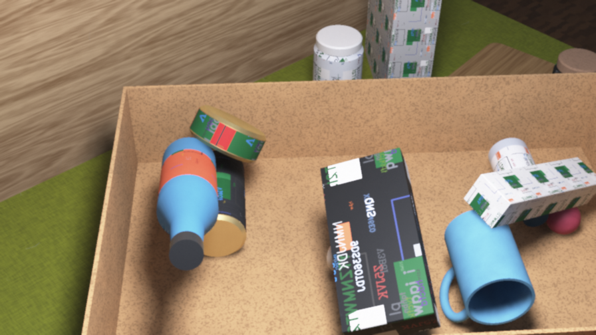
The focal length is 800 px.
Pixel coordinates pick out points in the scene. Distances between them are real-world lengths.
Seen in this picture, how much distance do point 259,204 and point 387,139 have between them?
195mm

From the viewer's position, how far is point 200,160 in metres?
0.84

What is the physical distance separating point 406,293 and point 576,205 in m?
0.29

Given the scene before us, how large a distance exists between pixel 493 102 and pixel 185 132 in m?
0.39

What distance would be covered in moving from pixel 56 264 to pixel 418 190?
17.54 inches

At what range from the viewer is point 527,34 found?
132.1 cm

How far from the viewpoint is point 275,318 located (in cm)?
84.9

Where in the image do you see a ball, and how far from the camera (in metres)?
(564, 221), 0.926 metres

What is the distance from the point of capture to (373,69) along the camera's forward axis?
120.2 centimetres

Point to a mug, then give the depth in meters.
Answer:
(483, 266), 0.787 meters

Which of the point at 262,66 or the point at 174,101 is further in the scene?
the point at 262,66

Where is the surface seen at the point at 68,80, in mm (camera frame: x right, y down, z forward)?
(-309, -118, 1079)

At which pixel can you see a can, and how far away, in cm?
(227, 133), 87.9 cm

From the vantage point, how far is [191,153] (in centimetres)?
85.0

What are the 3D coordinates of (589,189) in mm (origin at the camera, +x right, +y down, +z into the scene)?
(331, 25, 911)

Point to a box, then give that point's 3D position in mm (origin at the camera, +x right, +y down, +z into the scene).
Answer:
[531,191], at (244, 25, 835)

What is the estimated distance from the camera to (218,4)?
1.20 m

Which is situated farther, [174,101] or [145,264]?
[174,101]

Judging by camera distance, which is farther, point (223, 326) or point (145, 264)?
point (145, 264)

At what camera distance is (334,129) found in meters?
1.03

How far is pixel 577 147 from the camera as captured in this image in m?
1.08
